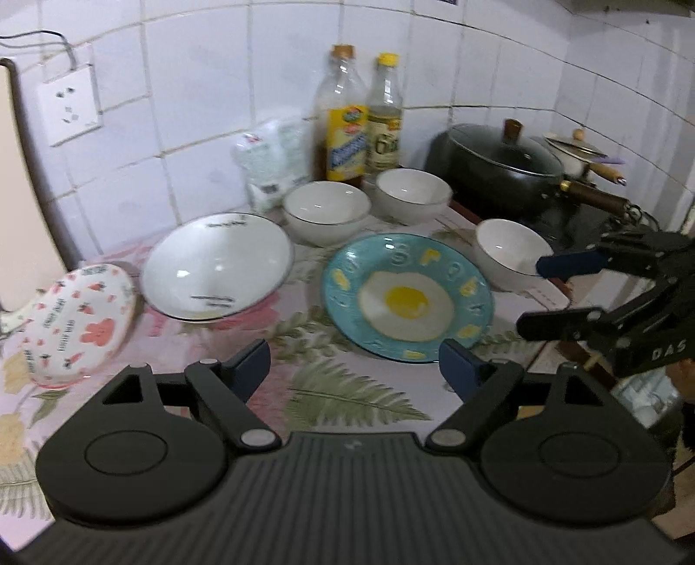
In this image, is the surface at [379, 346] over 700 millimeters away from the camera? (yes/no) No
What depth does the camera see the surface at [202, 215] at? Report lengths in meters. Roughly 0.506 meters from the viewpoint.
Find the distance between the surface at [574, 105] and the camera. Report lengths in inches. Estimated at 33.0 inches.
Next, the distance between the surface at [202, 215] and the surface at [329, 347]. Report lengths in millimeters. I'd say 331 millimeters.
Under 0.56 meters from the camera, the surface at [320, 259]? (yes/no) Yes
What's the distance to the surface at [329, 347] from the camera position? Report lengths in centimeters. 34.0 centimeters, roughly.
